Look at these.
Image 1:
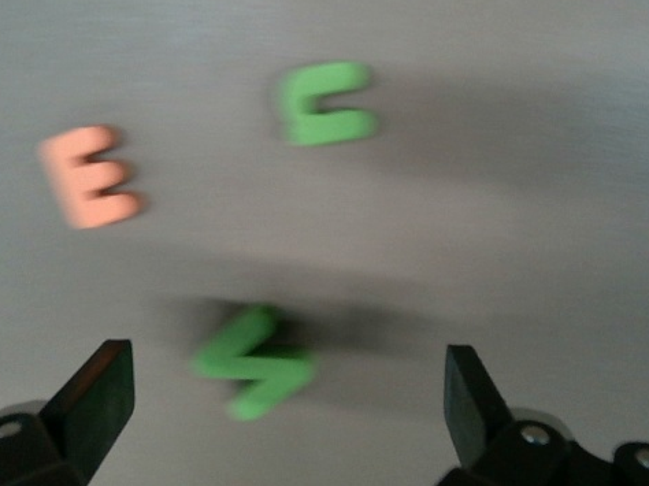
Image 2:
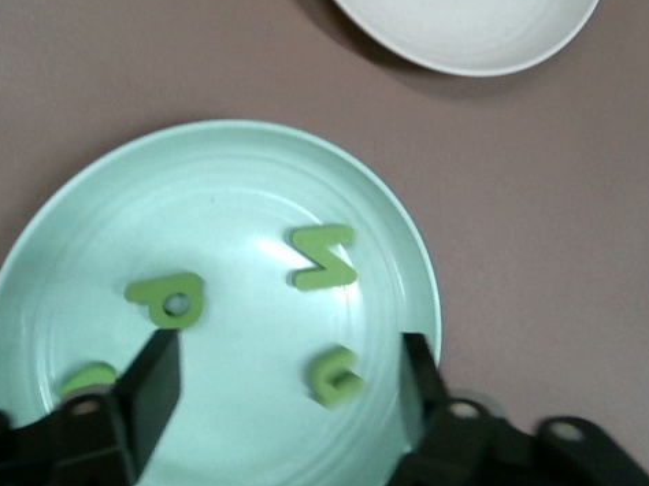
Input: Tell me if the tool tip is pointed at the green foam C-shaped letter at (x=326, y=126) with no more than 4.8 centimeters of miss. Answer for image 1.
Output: no
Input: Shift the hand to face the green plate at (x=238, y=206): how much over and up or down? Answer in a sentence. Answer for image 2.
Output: In the plane normal to the approach direction, the tool must move to align with the green plate at (x=238, y=206) by 2.9 centimeters left and 3.8 centimeters up.
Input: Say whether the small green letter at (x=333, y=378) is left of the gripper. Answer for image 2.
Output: no
